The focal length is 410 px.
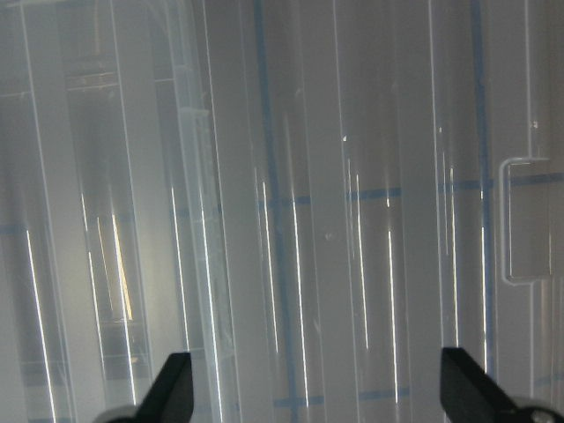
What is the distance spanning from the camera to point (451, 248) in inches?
18.56

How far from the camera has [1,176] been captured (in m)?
0.464

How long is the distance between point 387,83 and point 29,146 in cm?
40.6

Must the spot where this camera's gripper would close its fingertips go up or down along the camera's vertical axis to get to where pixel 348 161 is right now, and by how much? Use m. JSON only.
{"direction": "up", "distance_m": 0.114}

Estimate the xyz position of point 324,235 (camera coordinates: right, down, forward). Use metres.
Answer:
(0.047, 0.028, 0.471)

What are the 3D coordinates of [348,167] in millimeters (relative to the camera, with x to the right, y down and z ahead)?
(73, -49, 462)

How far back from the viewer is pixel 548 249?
47.1 cm

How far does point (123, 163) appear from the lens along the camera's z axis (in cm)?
46.2

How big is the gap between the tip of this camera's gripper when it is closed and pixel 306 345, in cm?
34.1

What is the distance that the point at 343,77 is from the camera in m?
0.451

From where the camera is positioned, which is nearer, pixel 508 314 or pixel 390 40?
pixel 390 40

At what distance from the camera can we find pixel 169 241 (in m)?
0.471

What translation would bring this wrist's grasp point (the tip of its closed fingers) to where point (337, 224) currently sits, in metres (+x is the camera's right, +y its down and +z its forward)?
(0.050, -0.043, 0.309)

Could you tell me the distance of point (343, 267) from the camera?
475 millimetres

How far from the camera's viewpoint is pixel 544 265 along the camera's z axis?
18.62 inches

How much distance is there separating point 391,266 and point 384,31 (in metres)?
0.262

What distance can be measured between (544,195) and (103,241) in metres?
0.506

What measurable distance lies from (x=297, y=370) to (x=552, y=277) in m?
0.317

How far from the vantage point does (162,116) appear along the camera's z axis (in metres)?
0.456

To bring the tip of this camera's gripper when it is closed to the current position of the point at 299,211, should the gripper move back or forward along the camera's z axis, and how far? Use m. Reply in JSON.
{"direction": "forward", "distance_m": 0.307}

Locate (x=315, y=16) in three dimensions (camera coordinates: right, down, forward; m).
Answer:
(0.035, -0.211, 0.443)

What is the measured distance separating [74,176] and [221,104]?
0.186 m

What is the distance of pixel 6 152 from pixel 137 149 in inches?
5.85
